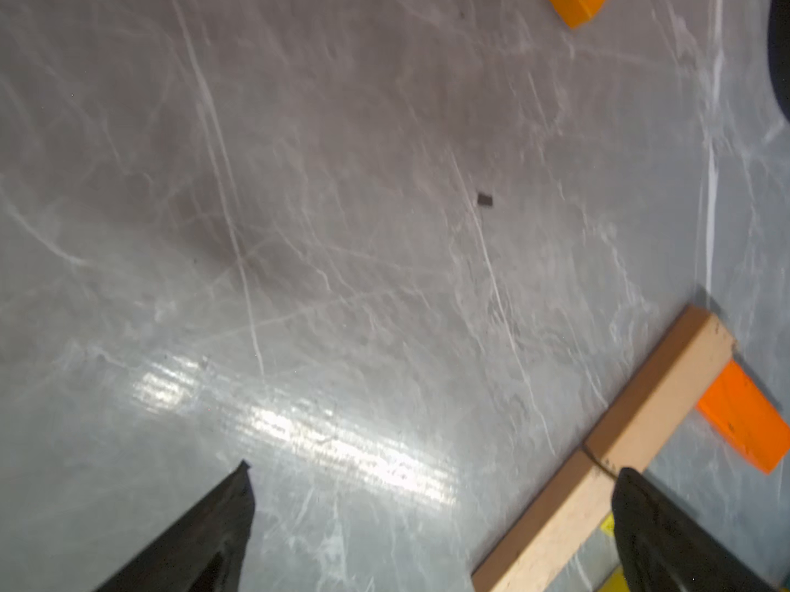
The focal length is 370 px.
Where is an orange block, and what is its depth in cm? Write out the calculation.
Pixel: (733, 404)
Endpoints: (725, 439), (768, 400)
Apparent size = √((768 - 725)² + (439 - 400)²) = 58 px
Real size ≈ 3.2 cm
Depth = focal length · real size / apparent size = 370 · 3.2 / 58 = 20.4 cm
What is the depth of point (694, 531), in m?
0.073
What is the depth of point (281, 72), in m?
0.122
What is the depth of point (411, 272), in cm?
14.9
